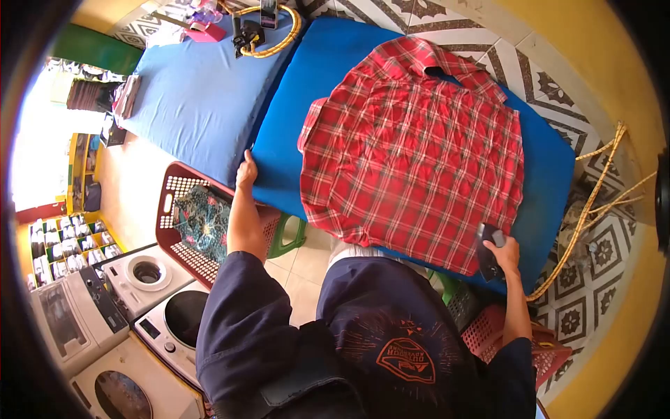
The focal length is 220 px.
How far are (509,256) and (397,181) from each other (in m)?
0.38

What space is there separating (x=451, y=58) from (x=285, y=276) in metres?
1.59

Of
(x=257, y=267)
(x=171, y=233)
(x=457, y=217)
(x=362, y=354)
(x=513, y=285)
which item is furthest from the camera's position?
(x=171, y=233)

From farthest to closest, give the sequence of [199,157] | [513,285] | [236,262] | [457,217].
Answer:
[199,157], [457,217], [513,285], [236,262]

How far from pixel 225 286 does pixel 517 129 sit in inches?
33.72

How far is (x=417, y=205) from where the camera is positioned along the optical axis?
23.64 inches

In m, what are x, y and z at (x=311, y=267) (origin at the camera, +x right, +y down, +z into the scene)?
(-0.253, 0.498, 1.592)

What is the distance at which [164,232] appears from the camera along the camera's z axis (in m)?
0.73

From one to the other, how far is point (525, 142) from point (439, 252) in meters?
0.51

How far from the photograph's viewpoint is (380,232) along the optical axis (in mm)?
612

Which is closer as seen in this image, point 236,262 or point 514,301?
point 236,262

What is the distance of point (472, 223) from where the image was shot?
0.58 meters

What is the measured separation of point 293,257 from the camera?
4.770 feet

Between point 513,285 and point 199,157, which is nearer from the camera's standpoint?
point 513,285

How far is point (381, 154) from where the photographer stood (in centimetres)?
58.1

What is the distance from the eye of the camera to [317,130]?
0.57 metres

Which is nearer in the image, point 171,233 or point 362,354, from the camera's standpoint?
point 362,354

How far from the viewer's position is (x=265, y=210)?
746mm

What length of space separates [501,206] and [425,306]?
461mm

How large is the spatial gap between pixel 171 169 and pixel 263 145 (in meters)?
0.51

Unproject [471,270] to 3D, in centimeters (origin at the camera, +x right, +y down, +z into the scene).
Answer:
(41.2, 22.1, 58.7)

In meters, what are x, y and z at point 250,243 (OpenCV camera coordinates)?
(-0.162, 0.071, 0.344)

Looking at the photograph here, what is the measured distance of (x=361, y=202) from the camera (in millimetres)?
608
